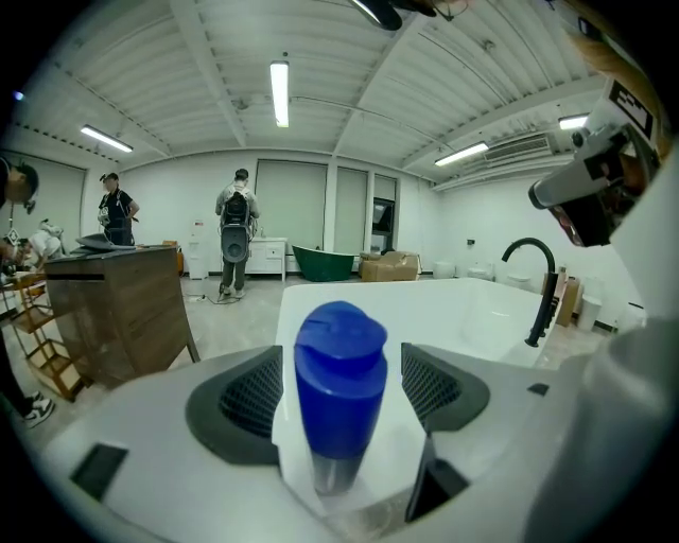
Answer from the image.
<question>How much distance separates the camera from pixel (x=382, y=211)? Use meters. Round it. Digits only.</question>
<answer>3.9</answer>
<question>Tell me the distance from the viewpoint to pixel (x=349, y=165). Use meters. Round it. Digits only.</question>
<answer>3.3</answer>
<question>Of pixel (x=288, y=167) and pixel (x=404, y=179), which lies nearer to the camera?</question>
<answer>pixel (x=288, y=167)</answer>
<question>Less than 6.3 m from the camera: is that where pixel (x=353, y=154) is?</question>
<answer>Yep</answer>
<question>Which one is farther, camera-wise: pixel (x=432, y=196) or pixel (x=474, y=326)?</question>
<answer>pixel (x=432, y=196)</answer>
